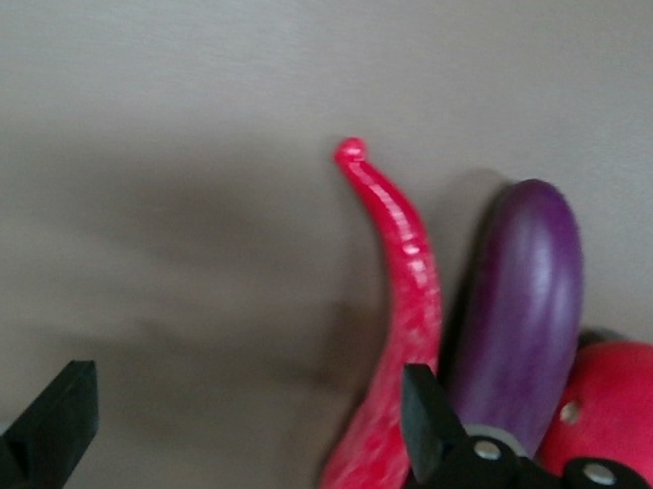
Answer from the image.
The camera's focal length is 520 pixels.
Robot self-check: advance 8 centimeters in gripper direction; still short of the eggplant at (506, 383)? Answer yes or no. No.
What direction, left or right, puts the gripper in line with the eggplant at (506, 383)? right
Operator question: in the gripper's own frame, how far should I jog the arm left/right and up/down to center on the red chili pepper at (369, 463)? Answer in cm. 4.5 to the right, 5.5 down
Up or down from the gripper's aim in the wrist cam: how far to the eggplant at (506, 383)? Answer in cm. 1.9 down
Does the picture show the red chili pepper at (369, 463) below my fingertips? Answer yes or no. Yes.
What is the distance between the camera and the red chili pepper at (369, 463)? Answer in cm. 20.5
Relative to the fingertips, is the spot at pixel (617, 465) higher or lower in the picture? Lower.
